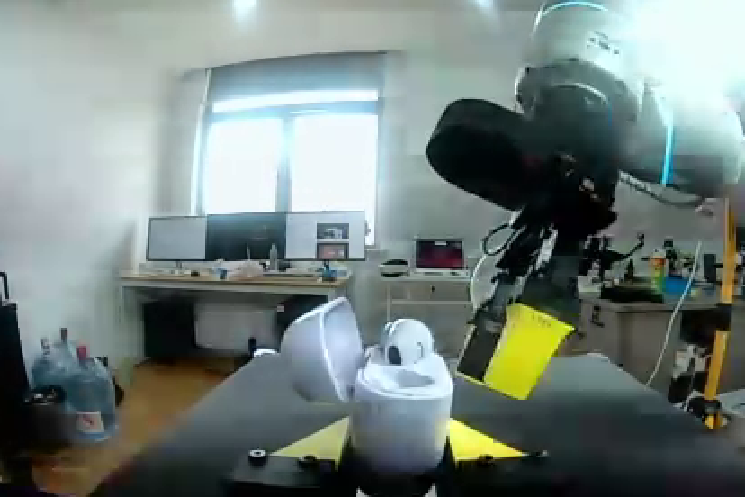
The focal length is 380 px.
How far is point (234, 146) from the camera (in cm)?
293.8
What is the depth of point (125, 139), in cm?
223.4
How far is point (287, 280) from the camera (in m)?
2.260
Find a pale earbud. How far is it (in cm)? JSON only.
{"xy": [407, 341], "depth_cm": 10.3}
